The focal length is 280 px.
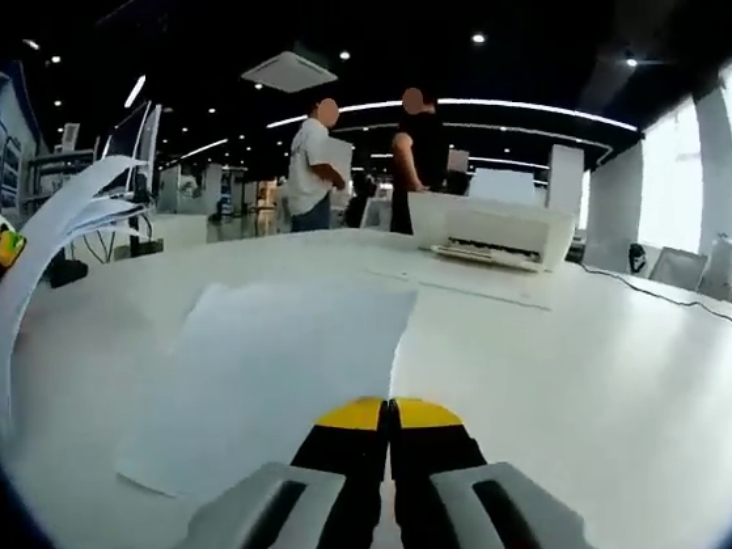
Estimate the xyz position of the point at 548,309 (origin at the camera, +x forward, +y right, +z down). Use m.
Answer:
(0.310, 0.242, 0.048)

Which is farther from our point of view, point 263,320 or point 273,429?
point 263,320

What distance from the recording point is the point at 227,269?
41.3cm

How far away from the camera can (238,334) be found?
21.4 cm

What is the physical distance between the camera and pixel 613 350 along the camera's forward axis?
0.618ft

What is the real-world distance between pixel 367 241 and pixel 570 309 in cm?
58.5

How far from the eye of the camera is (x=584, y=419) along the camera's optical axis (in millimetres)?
112

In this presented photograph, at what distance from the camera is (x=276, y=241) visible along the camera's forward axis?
28.32 inches

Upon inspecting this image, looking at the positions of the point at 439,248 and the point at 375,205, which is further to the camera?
the point at 375,205

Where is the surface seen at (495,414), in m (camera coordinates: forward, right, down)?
(0.133, 0.074, 0.082)

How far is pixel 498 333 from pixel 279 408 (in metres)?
0.21

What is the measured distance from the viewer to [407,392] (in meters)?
0.16

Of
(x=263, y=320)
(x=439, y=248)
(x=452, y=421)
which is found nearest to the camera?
(x=452, y=421)

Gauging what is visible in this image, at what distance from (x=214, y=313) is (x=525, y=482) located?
0.917ft

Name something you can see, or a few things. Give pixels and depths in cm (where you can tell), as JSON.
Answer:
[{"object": "white table", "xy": [621, 388]}, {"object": "thin cable", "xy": [680, 303]}, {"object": "white printer", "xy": [491, 228], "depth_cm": 62.5}, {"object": "single white sheet", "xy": [275, 375], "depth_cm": 16.6}]

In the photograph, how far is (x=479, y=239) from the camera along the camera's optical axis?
65.5 centimetres

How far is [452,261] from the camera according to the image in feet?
1.95

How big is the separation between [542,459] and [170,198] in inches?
161.35
